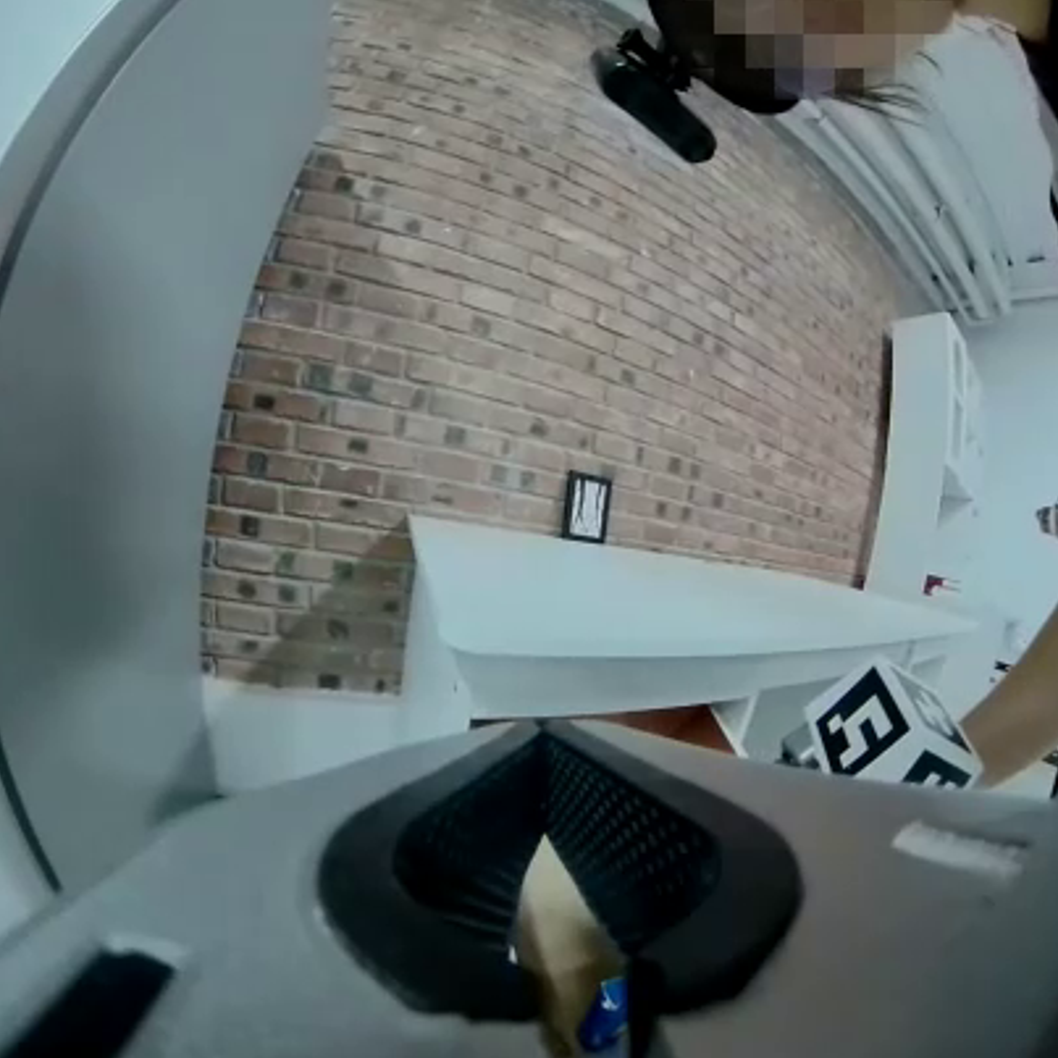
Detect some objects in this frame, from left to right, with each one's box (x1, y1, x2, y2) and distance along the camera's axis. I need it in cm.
white cabinet: [402, 517, 974, 748], 24.3 cm
black picture frame: [559, 470, 614, 543], 86.5 cm

